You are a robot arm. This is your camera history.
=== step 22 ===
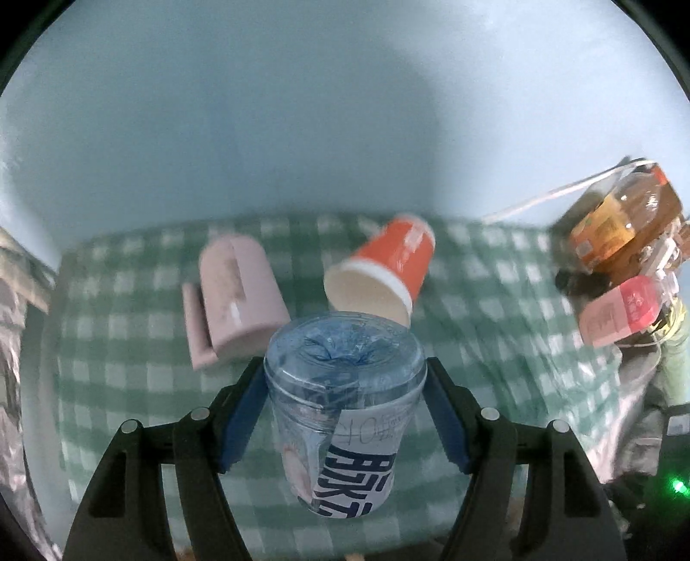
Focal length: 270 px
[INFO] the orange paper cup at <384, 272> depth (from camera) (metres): 0.205
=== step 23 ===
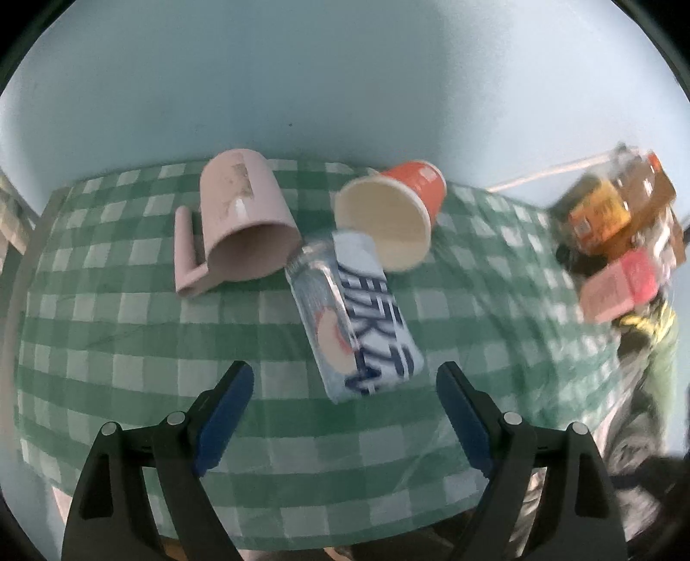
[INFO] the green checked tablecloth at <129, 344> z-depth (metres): 0.167
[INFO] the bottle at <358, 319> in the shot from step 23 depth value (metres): 0.147
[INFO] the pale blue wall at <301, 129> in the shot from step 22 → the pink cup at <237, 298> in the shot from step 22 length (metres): 0.158
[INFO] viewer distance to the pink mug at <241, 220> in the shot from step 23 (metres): 0.154
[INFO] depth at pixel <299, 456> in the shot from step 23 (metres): 0.167
